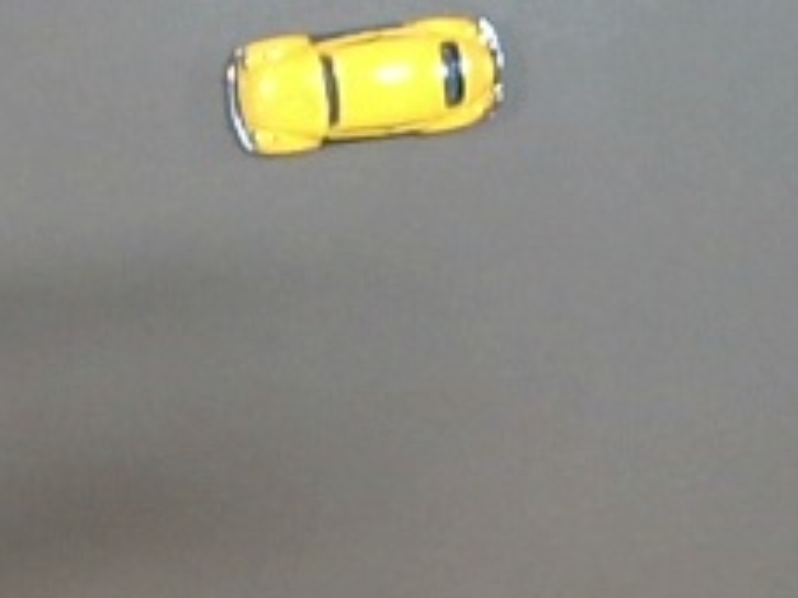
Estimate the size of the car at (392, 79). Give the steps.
Actual span ≈ 11.3 cm
Edges: (227, 103), (501, 64)
Span in pixels = √((501 - 227)² + (103 - 64)²) = 277 px
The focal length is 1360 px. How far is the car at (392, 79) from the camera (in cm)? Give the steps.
Depth = focal length × actual span / span in pixels = 1360 × 11.3 / 277 = 55.5 cm
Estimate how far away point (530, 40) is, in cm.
57.2
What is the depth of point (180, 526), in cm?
61.7
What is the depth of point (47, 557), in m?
0.621
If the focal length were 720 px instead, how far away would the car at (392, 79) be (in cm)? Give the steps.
Depth = focal length × actual span / span in pixels = 720 × 11.3 / 277 = 29.4 cm
